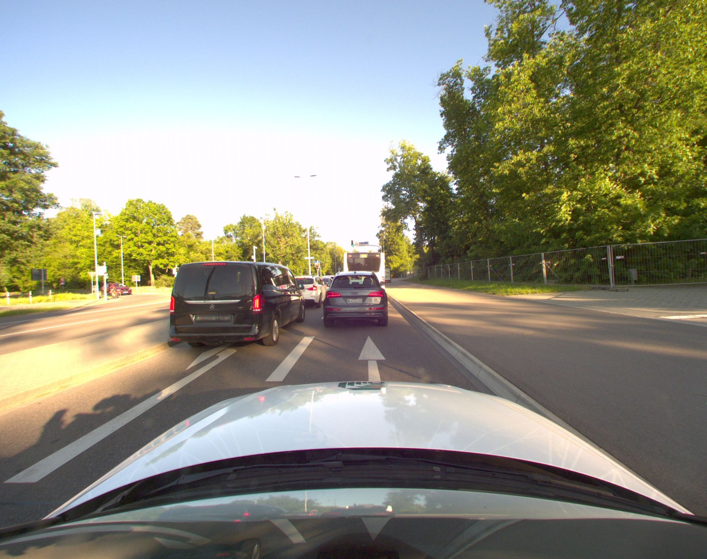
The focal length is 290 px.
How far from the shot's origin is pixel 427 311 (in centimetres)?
982

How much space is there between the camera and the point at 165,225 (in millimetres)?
69225

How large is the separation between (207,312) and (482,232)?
26159 mm

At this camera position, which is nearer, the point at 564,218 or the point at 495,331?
the point at 495,331

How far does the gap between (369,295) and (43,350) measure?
692cm

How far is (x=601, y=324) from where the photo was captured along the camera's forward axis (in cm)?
622

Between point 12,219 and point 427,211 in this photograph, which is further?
point 427,211

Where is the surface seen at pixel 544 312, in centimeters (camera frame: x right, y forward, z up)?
(553, 831, -94)

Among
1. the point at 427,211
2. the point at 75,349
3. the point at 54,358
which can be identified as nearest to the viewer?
the point at 54,358

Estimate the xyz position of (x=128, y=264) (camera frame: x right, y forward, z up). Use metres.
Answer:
(-53.17, 68.75, 3.46)

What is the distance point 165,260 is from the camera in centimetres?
6922

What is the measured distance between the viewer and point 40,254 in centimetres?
2715

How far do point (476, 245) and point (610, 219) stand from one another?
1351cm

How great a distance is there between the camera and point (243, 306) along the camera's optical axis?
5607mm

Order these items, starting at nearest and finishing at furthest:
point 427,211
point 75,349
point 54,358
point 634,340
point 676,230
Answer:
point 634,340
point 54,358
point 75,349
point 676,230
point 427,211

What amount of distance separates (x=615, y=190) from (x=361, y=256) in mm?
13458

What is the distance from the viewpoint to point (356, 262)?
17.3 m

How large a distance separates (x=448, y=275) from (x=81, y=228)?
85577mm

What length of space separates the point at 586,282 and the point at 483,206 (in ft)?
46.1

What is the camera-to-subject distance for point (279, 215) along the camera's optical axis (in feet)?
226

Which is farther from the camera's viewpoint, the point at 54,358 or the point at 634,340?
the point at 54,358

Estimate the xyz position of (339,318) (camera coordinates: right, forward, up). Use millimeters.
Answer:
(-372, 7973, -1069)

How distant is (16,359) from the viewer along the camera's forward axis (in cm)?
522
